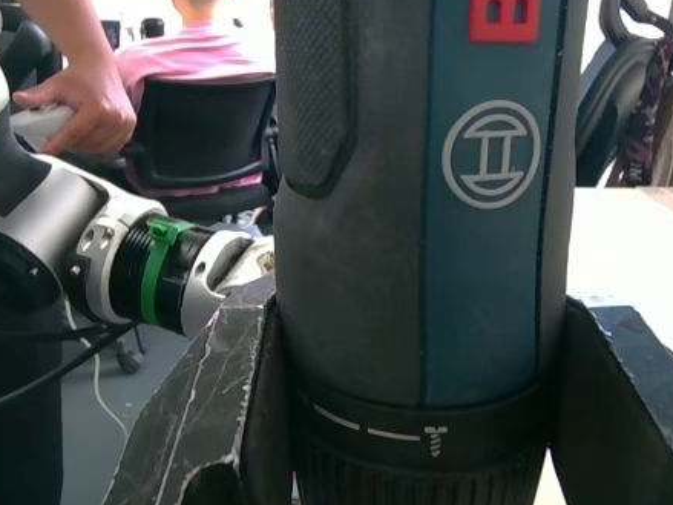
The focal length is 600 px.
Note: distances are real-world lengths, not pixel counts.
dist the point at (377, 177) to the point at (632, 407)	0.036 m
the point at (377, 177) depth estimate	0.064 m
the point at (327, 448) camera distance	0.081 m
Distance (the point at (325, 447), the point at (82, 252))	0.238 m
distant one of the point at (491, 33), the point at (325, 447)	the point at (325, 447)
